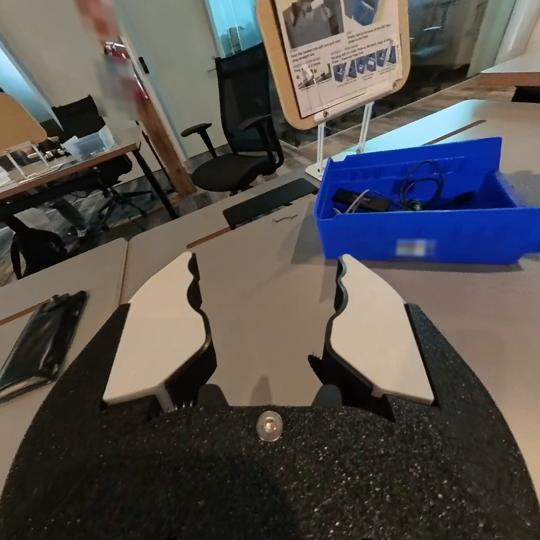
Depth-wise, which is further back, the spot at [219, 297] or the spot at [6, 18]?
The spot at [6, 18].

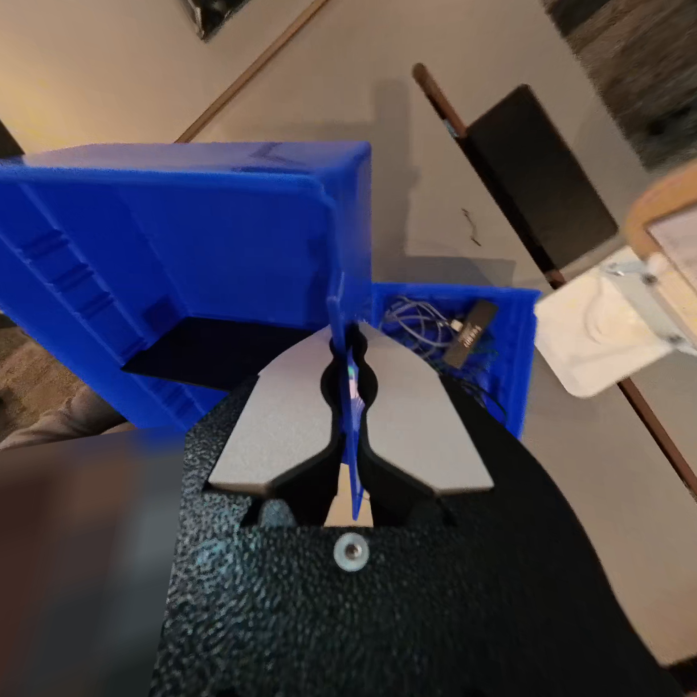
Depth-wise, which is further back, the spot at [210, 453] or the spot at [192, 336]?
The spot at [192, 336].

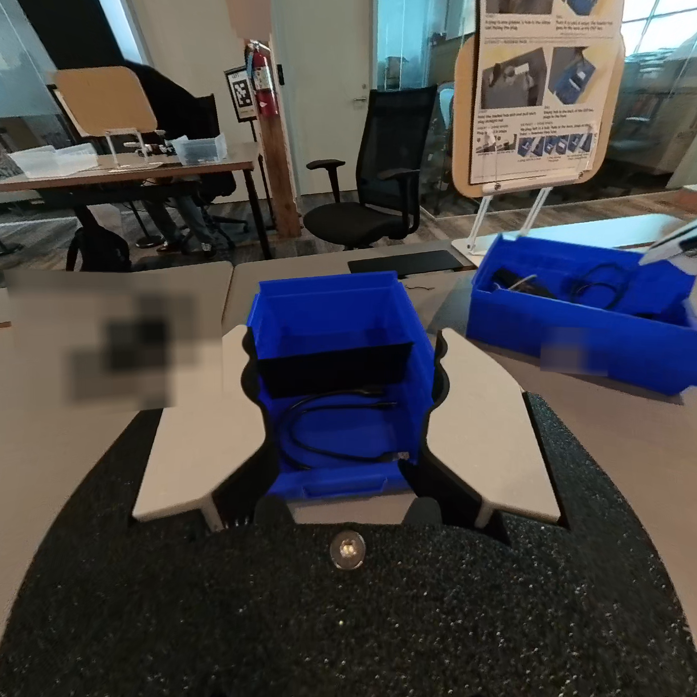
Depth-wise, which is further back, the spot at [394, 392] or the spot at [463, 28]?
The spot at [463, 28].

